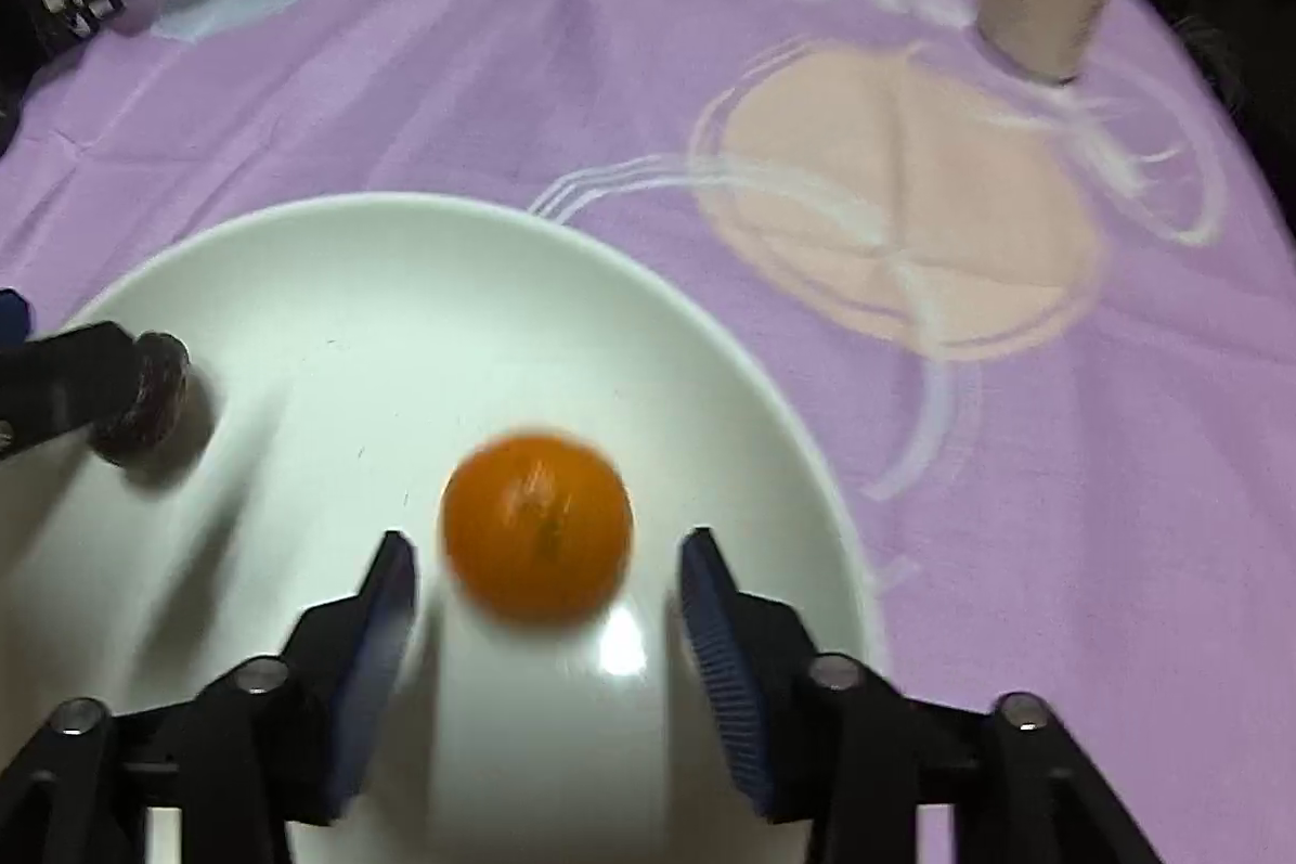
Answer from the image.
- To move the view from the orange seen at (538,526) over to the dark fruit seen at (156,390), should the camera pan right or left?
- left
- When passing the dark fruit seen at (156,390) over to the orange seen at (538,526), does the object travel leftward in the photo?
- no
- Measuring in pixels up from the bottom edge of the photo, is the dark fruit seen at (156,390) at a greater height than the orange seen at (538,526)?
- yes
